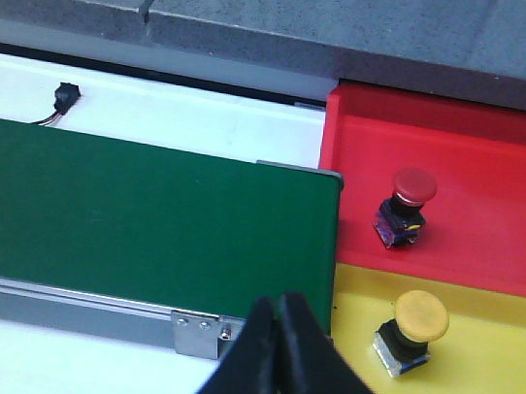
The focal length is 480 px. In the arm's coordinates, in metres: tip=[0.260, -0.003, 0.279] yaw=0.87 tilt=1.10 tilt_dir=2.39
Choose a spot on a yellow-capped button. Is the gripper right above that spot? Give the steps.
Yellow-capped button: pixel (414, 333)
Spot straight below the gripper: below the picture
Gap right in the picture ≈ 0.107 m
Gap up in the picture ≈ 0.101 m
Picture right, in the arm's axes = (cos(yaw), sin(yaw)) = (cos(0.87), sin(0.87)) = (0.645, 0.764)
Picture up, in the arm's axes = (-sin(yaw), cos(yaw)) = (-0.764, 0.645)
Move = gap right × picture right + gap up × picture up = 0.107 × (0.645, 0.764) + 0.101 × (-0.764, 0.645) = (-0.008, 0.147) m
Goal = tip + move = (0.260, -0.003) + (-0.008, 0.147) = (0.252, 0.144) m
Distance to move = √((-0.008)² + 0.147²) = 0.147 m
Lined up (within 0.02 m)? 0.147 ≥ 0.02, so no
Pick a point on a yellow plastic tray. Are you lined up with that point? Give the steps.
Yellow plastic tray: pixel (511, 388)
Spot straight below the gripper: below the picture
Gap right in the picture ≈ 0.206 m
Gap up in the picture ≈ 0.094 m
Picture right, in the arm's axes = (cos(yaw), sin(yaw)) = (cos(0.87), sin(0.87)) = (0.645, 0.764)
Picture up, in the arm's axes = (-sin(yaw), cos(yaw)) = (-0.764, 0.645)
Move = gap right × picture right + gap up × picture up = 0.206 × (0.645, 0.764) + 0.094 × (-0.764, 0.645) = (0.061, 0.218) m
Goal = tip + move = (0.260, -0.003) + (0.061, 0.218) = (0.321, 0.215) m
Distance to move = √(0.061² + 0.218²) = 0.226 m
Lined up (within 0.02 m)? 0.226 ≥ 0.02, so no
